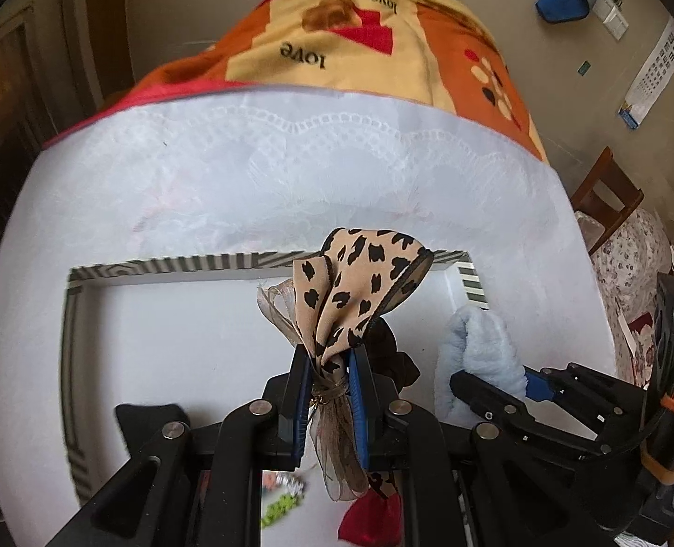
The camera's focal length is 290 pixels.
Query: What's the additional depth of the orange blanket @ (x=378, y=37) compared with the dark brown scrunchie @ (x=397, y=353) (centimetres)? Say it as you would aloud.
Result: Eleven centimetres.
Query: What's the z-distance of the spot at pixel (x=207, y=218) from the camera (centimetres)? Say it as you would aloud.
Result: Twenty-one centimetres.
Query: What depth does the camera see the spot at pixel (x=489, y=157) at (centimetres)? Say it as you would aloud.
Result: Twenty-nine centimetres.
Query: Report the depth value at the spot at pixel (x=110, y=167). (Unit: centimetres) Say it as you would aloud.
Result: Nineteen centimetres.
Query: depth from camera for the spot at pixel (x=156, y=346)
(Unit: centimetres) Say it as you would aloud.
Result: Seventeen centimetres.
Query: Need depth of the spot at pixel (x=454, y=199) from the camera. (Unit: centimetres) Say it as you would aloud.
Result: Twenty-eight centimetres.
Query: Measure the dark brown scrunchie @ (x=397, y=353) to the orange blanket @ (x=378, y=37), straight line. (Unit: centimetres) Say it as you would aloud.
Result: Thirty-five centimetres.
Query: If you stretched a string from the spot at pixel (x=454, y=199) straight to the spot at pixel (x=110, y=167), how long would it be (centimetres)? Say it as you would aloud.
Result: Thirty-four centimetres.
